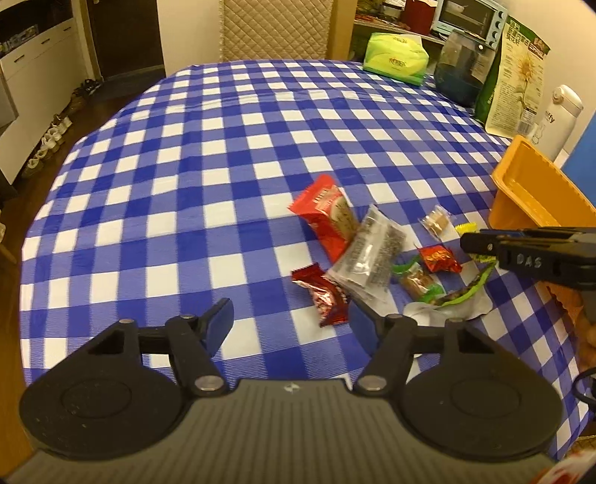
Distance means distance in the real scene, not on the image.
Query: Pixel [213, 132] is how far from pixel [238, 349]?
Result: 10.5 in
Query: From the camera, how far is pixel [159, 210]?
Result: 9.6 in
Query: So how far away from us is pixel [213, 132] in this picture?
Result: 12.8 in
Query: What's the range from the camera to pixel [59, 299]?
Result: 7.0 in
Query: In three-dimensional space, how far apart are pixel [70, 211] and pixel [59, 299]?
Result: 4.3 in
